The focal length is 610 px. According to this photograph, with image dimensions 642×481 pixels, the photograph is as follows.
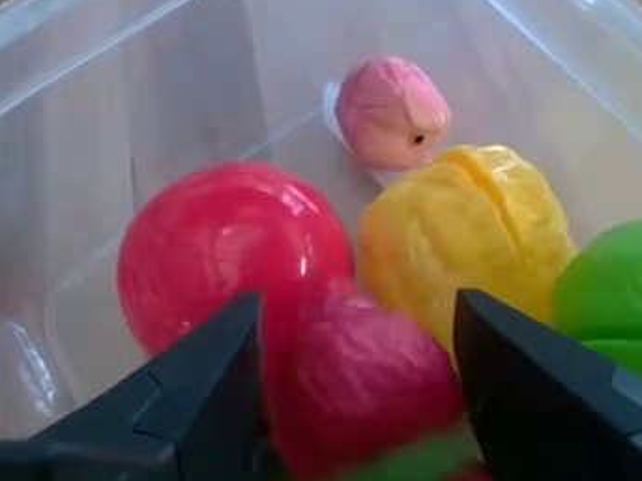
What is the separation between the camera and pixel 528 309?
11.6 cm

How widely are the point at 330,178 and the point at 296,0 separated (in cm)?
6.8

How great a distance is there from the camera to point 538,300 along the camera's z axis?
0.116 metres

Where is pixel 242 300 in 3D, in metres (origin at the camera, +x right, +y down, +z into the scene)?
(-0.013, 0.010, 0.098)

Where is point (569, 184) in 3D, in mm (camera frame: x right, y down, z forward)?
(73, -17, 180)

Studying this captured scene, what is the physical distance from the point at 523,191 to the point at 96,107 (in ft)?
0.450

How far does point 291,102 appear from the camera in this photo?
0.628 ft

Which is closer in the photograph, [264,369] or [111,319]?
[264,369]

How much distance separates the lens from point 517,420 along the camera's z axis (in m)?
0.082

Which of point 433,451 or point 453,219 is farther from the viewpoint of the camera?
point 453,219

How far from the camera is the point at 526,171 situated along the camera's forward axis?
0.424 ft

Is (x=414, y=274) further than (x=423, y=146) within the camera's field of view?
No

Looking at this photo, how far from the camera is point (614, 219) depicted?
0.576 ft

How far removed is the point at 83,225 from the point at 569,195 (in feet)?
0.473

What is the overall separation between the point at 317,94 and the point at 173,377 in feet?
0.449

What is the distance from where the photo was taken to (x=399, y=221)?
0.129 meters

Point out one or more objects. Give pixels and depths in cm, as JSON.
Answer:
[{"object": "red strawberry", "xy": [365, 388], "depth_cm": 9.6}, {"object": "red ball", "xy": [223, 255], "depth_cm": 12.2}]

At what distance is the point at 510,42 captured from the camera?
196 mm
